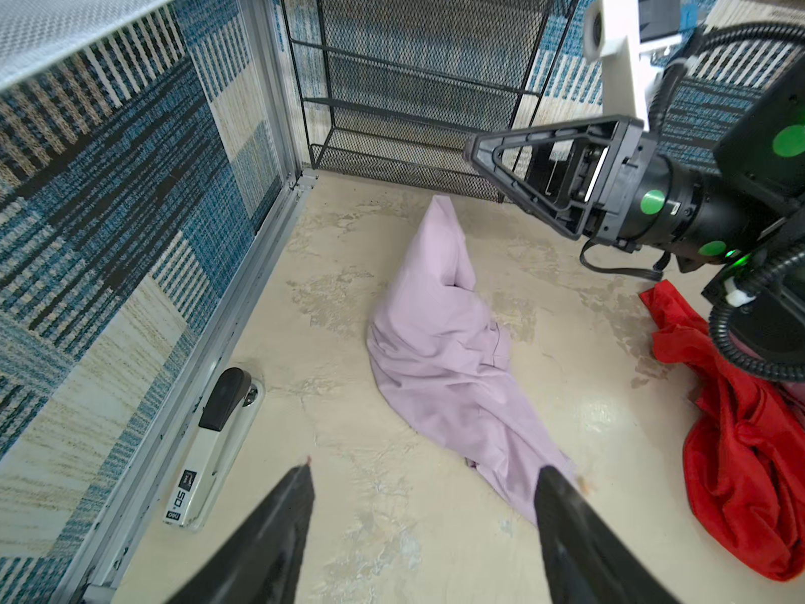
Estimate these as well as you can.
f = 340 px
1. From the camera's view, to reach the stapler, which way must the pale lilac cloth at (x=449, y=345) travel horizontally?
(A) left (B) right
A
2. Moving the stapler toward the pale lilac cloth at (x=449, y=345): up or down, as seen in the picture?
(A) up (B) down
A
